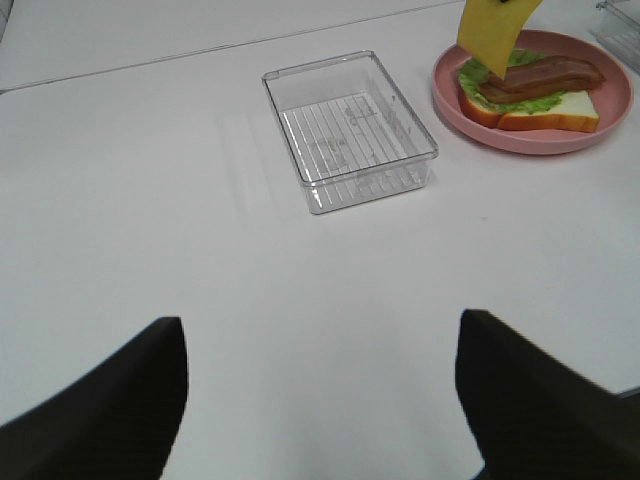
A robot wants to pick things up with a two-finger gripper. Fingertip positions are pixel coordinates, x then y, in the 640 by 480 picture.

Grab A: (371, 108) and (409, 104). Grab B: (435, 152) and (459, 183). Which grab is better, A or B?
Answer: A

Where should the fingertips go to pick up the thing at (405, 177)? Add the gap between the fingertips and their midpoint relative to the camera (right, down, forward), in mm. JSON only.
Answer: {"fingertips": [[267, 157], [306, 149]], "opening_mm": 42, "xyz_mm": [-32, -67, 515]}

